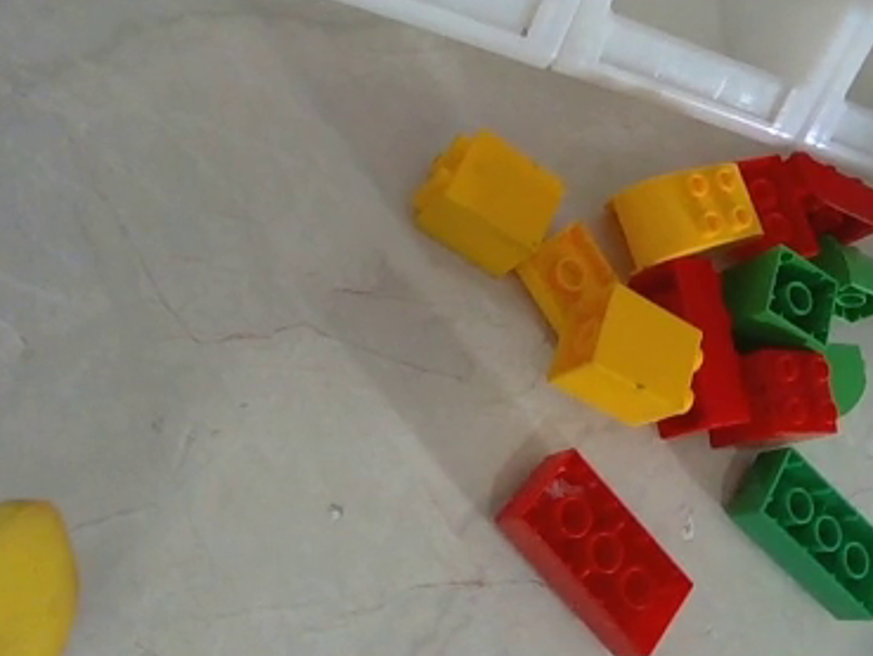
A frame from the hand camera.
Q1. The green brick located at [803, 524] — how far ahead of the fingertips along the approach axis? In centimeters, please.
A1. 19.6 cm

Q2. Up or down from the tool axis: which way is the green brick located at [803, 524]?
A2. down

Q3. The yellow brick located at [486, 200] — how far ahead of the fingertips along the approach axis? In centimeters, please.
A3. 22.2 cm

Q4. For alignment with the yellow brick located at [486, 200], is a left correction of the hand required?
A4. yep

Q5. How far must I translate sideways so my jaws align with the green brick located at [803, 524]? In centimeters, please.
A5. right by 10.5 cm

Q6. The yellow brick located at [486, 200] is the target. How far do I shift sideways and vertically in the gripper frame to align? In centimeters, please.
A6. left by 1.5 cm, down by 7.0 cm

